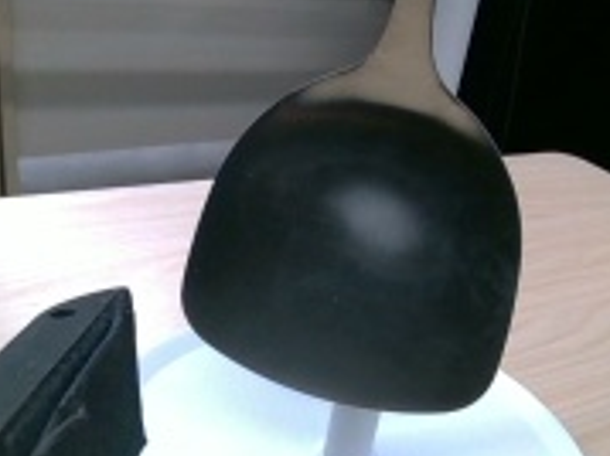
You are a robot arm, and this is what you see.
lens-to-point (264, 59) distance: 1.7 m
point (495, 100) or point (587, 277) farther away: point (495, 100)
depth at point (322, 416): 0.3 m
